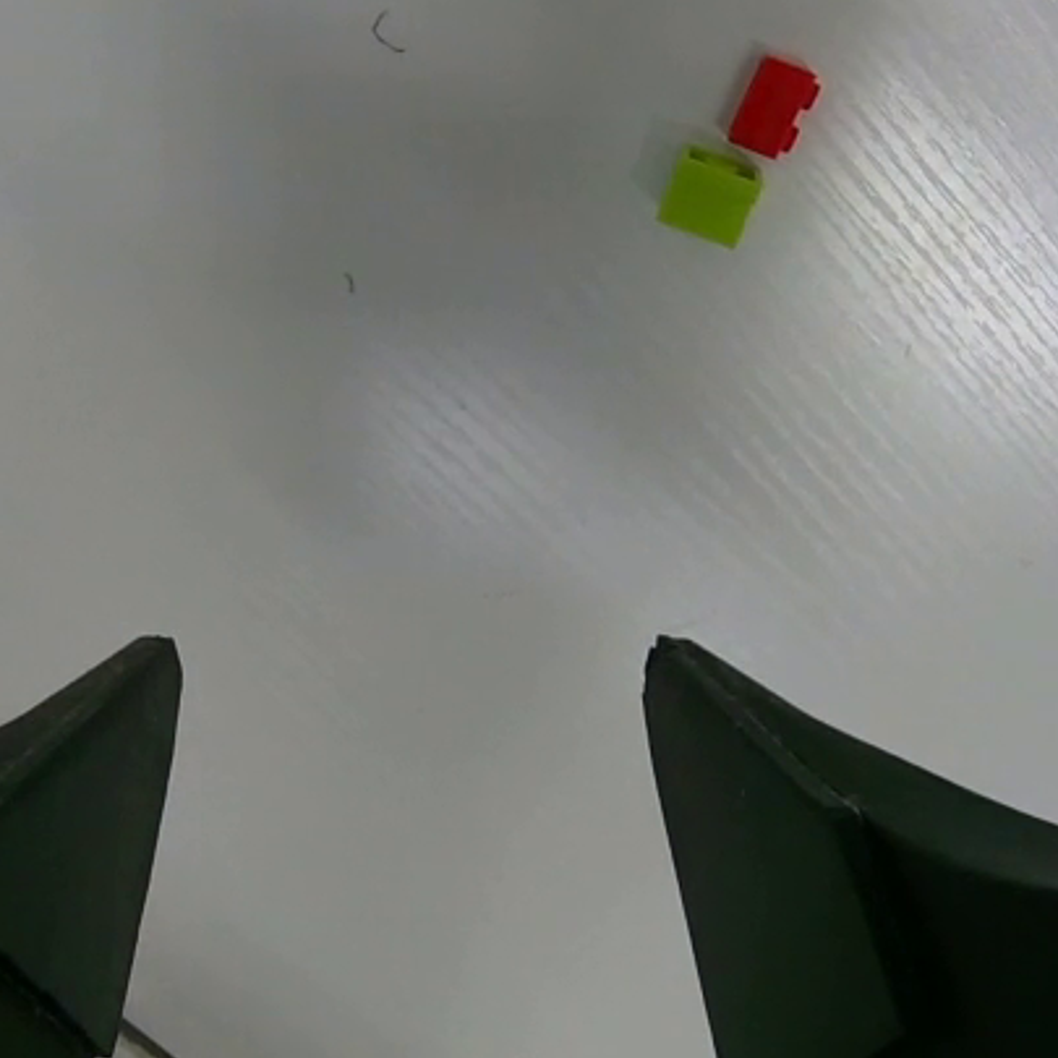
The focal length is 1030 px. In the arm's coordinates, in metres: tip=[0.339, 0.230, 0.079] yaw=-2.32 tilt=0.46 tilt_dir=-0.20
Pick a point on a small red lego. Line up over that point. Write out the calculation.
Small red lego: pixel (785, 90)
Where the gripper would land: (520, 418)
Offset right in the picture ≈ 0.047 m
Offset up in the picture ≈ 0.071 m
Picture right, in the arm's axes = (cos(yaw), sin(yaw)) = (cos(-2.32), sin(-2.32)) = (-0.681, -0.732)
Picture up, in the arm's axes = (-sin(yaw), cos(yaw)) = (0.732, -0.681)
Move = offset right * picture right + offset up * picture up = 0.047 * (-0.681, -0.732) + 0.071 * (0.732, -0.681) = (0.020, -0.083) m
Goal = tip + move = (0.339, 0.230) + (0.020, -0.083) = (0.359, 0.147) m
Distance to move = sqrt(0.020^2 + (-0.083)^2) = 0.085 m
Lined up before the move (within 0.02 m)? 0.085 >= 0.02, so no
